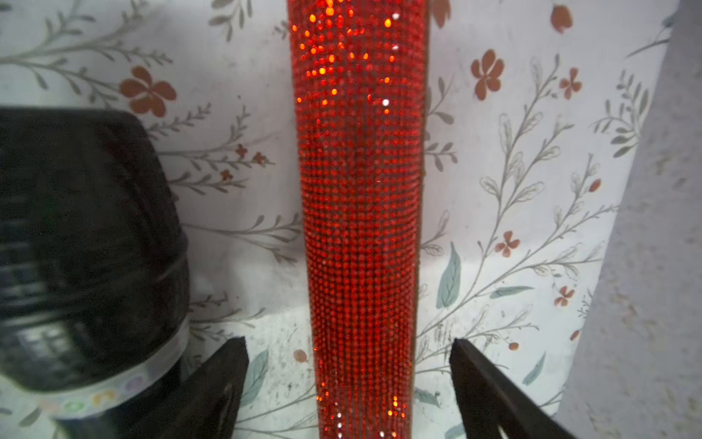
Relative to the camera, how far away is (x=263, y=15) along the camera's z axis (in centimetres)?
8.2

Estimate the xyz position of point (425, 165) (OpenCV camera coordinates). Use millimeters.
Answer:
(34, -20, 109)

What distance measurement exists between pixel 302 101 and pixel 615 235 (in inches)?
9.98

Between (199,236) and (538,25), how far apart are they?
6.35 inches

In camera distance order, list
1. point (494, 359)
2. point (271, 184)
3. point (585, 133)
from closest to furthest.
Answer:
point (271, 184) → point (585, 133) → point (494, 359)

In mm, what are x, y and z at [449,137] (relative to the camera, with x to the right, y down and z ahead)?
(44, -32, 108)

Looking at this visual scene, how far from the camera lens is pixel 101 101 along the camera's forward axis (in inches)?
3.08

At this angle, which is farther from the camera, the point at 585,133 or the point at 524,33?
the point at 585,133

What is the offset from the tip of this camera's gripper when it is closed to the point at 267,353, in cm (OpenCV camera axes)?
(-3.9, 1.0, 2.1)

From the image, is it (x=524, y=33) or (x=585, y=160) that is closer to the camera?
(x=524, y=33)

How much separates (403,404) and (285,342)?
2.27 inches

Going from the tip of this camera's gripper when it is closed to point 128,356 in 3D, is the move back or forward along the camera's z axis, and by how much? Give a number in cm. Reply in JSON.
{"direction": "back", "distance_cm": 3.1}

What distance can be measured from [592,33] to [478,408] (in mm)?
153

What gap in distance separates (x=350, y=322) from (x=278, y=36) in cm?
9.7

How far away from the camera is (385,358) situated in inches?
3.73

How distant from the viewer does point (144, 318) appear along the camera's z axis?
0.210ft

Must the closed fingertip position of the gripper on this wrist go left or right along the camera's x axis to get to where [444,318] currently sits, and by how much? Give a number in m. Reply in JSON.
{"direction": "right", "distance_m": 0.052}

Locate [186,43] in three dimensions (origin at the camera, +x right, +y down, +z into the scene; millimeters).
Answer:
(-52, -52, 79)

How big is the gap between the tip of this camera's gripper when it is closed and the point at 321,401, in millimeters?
28

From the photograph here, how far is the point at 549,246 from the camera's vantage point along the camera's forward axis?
5.44 inches

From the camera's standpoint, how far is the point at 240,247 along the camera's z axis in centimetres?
10.0

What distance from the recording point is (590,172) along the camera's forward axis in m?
0.131

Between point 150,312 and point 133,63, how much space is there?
72 millimetres

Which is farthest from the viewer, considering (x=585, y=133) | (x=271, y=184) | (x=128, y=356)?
(x=585, y=133)

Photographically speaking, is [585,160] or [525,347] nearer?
[585,160]

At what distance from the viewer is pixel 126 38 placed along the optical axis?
76mm

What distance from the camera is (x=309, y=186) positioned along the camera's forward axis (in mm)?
85
